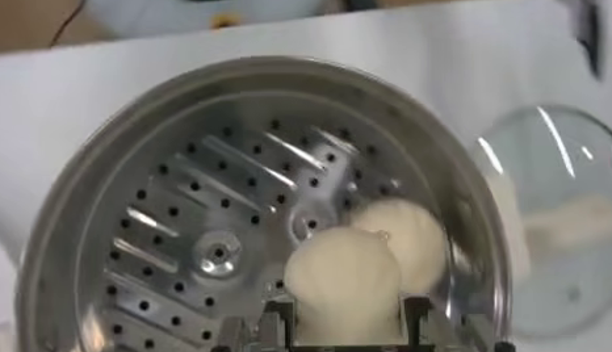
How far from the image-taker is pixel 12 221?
425 millimetres

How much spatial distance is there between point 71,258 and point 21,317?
0.06 m

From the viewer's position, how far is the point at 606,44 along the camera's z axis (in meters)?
0.54

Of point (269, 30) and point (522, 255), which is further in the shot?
point (269, 30)

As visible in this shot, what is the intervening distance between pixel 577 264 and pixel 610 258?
0.05 metres

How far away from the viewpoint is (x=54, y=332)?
26.3cm

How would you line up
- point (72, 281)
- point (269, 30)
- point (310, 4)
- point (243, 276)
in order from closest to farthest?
point (72, 281)
point (243, 276)
point (269, 30)
point (310, 4)

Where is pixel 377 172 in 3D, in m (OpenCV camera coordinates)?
(0.056, -0.002, 0.338)

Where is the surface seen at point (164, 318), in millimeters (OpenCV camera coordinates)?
(-101, 103, 312)

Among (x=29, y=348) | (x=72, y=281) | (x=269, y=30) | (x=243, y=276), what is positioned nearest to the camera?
(x=29, y=348)

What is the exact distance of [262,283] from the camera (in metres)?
0.32

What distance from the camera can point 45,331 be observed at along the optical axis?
0.25m

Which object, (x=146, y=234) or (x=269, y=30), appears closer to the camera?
(x=146, y=234)

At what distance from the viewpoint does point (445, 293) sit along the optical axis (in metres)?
0.33

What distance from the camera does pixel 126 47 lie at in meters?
0.45

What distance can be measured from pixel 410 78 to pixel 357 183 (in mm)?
212

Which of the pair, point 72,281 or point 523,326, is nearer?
point 72,281

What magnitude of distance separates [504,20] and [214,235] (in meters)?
0.43

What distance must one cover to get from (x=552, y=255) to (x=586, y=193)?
86 millimetres

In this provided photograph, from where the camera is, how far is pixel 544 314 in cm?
49.2

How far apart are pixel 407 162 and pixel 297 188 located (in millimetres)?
89

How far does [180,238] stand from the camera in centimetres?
31.4

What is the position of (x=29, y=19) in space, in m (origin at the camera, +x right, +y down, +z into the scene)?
(-0.694, -0.392, 1.154)
